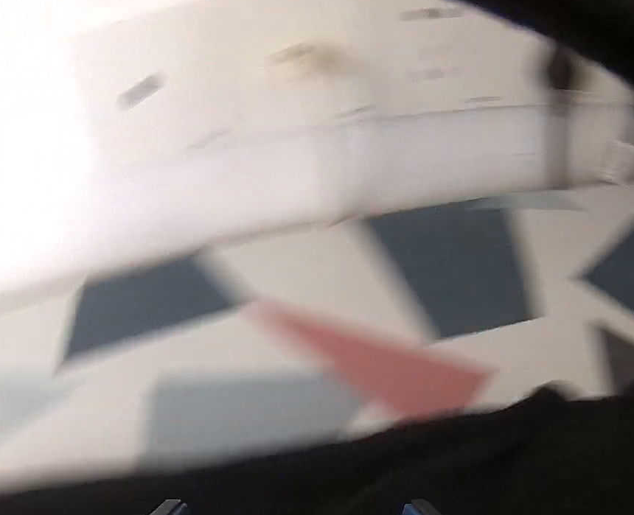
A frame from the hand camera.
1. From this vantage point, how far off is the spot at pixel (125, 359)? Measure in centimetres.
22.0 cm
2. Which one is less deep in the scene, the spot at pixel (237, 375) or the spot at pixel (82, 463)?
The spot at pixel (82, 463)
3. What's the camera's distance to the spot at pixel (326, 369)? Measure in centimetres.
20.7 cm
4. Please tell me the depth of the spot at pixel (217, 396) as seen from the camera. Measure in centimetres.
20.0 cm
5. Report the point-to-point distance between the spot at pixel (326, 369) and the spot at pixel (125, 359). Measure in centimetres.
8.6 cm
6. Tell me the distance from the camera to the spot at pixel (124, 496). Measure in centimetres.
16.6 cm
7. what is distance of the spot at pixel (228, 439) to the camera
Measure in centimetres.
18.4 cm
